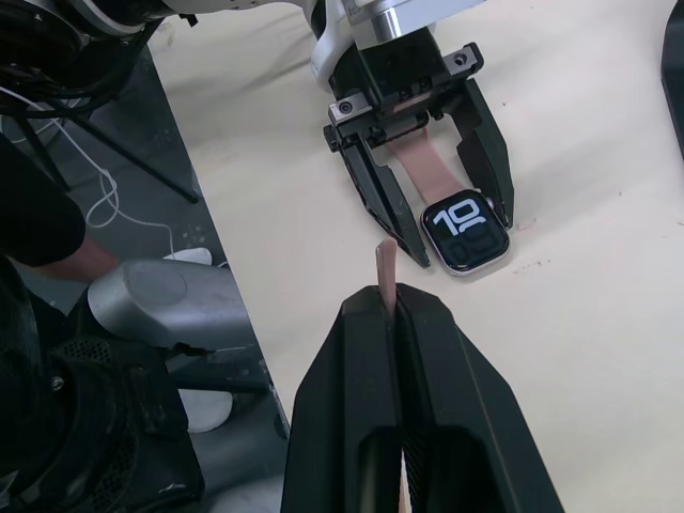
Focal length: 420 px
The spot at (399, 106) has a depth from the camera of 0.195 m.
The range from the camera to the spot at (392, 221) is 0.200 m.
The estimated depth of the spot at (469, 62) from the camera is 0.199 m.
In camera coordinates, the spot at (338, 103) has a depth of 0.192 m.
